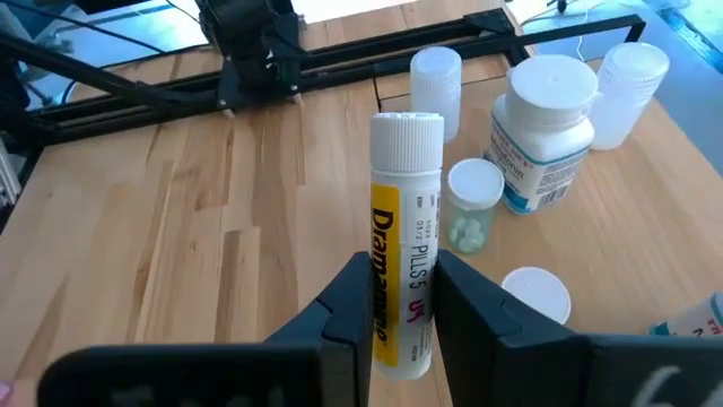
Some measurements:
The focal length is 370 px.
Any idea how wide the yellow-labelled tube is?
0.7 inches
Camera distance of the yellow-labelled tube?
3.7 inches
